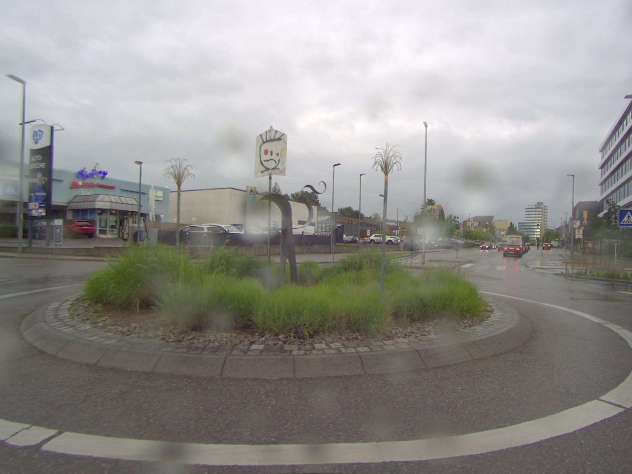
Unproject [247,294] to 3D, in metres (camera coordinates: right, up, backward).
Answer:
(-0.98, -0.78, -5.57)

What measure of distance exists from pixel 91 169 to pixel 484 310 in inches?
1598

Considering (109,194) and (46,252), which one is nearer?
(46,252)

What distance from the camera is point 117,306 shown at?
23.0ft

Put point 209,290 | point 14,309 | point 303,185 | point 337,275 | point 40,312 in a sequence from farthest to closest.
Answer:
1. point 303,185
2. point 337,275
3. point 14,309
4. point 40,312
5. point 209,290

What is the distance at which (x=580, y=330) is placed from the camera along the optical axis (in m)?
6.53

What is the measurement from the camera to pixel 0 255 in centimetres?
1687

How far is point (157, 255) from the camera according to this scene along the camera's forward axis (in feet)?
23.8

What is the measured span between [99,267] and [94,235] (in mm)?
30205

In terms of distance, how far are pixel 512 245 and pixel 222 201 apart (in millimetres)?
34984

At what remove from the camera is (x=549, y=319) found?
23.7 feet

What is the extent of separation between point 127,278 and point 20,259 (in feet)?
41.7

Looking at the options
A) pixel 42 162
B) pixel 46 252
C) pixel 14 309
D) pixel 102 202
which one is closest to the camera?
pixel 14 309

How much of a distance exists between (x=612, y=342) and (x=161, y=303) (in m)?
20.7

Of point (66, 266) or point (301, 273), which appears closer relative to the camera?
point (301, 273)

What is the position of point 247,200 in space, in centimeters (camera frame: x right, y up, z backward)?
(-899, 458, -5110)

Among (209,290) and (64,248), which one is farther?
(64,248)

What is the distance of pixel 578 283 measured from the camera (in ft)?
62.4

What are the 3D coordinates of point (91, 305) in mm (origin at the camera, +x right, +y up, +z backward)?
(-3809, -1126, -6581)

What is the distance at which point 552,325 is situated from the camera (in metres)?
6.82

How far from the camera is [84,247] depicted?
20.1 m

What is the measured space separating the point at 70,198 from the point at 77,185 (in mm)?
1592

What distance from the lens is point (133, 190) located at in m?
42.1
